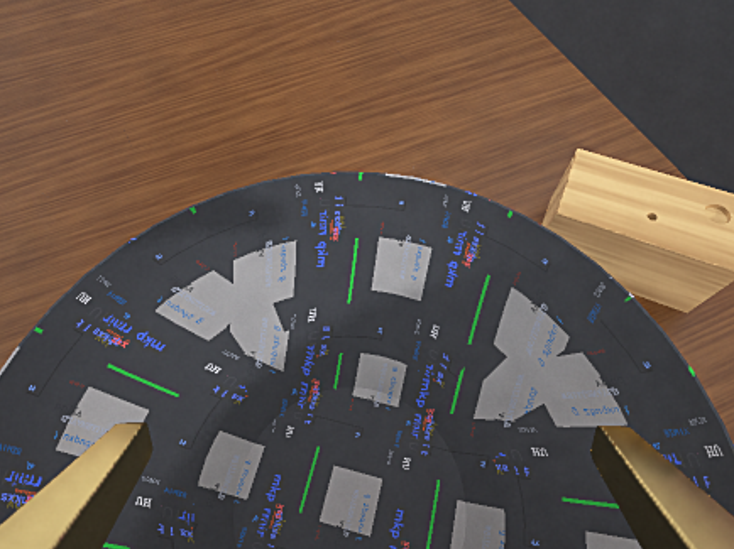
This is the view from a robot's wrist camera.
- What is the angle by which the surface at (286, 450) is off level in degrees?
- 0°
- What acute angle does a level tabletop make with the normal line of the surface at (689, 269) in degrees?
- 0°
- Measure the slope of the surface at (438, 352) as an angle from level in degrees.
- 49°
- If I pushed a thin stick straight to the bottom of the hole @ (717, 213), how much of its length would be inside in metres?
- 0.003 metres
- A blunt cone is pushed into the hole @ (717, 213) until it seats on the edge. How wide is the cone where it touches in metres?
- 0.012 metres
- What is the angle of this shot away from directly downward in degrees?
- 29°
